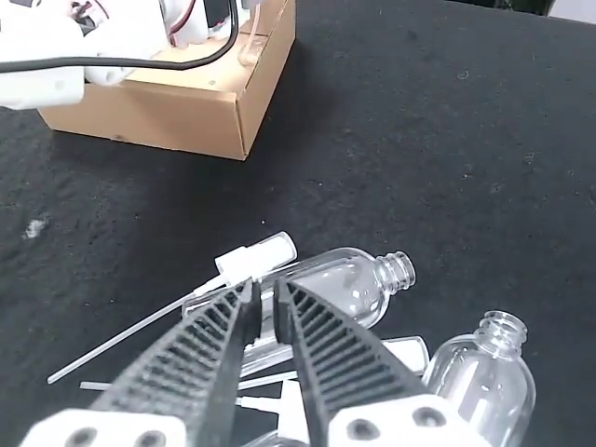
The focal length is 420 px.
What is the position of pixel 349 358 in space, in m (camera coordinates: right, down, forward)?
(0.013, 0.032, 0.097)

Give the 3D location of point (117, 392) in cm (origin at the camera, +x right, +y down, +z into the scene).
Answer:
(-3.6, 3.6, 8.8)

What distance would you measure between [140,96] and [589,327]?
10.74 inches

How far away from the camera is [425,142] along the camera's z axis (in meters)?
0.280

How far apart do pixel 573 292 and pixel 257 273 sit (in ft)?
0.540

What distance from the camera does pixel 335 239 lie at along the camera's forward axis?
24.3 centimetres

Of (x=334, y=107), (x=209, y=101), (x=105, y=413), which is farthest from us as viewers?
(x=334, y=107)

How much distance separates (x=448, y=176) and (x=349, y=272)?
0.353ft

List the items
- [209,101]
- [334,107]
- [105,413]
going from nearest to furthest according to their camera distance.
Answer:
1. [105,413]
2. [209,101]
3. [334,107]

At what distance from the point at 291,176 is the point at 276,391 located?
12.9cm

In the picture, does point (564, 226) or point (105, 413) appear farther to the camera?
point (564, 226)

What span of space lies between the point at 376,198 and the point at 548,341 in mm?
115

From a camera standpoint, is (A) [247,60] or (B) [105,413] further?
(A) [247,60]

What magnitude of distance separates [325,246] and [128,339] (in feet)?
0.380

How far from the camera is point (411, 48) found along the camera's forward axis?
0.334 meters

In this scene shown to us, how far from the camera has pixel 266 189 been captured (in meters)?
0.265

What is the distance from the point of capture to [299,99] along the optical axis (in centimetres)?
30.7

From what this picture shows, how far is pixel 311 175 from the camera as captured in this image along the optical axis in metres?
0.269

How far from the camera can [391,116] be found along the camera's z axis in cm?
29.4

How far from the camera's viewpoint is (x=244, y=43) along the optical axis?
0.332 meters

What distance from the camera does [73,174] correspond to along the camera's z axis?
276 mm

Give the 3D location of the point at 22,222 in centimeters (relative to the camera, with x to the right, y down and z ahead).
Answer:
(-16.4, 0.2, 25.9)

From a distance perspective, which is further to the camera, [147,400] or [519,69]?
[519,69]
